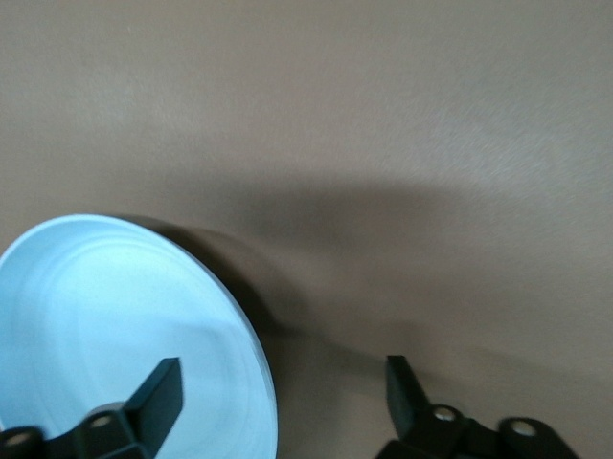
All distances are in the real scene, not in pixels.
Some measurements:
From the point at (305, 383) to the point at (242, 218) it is 97 millimetres.
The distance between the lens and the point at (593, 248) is 157 millimetres.
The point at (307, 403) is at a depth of 204 millimetres.
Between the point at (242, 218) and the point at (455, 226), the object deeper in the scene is the point at (242, 218).
